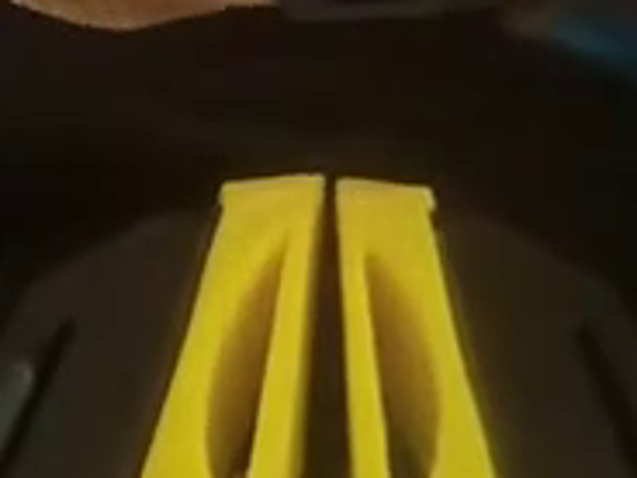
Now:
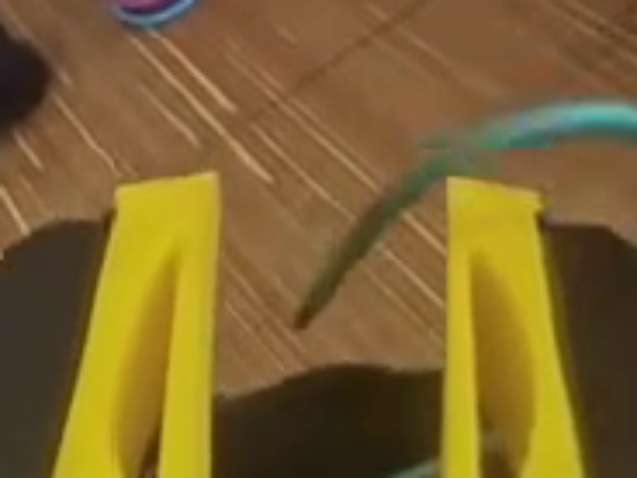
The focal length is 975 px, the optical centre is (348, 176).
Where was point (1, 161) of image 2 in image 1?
out of view
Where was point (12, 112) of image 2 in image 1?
out of view
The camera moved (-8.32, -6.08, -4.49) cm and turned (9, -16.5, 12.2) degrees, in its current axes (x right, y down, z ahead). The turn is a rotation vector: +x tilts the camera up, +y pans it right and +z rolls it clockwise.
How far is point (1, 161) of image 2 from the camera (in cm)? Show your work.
Same point in image 1: out of view, so can't triangulate
Estimated depth: about 63.3 cm
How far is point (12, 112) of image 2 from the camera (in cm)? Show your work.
Same point in image 1: out of view, so can't triangulate
Estimated depth: about 63.8 cm
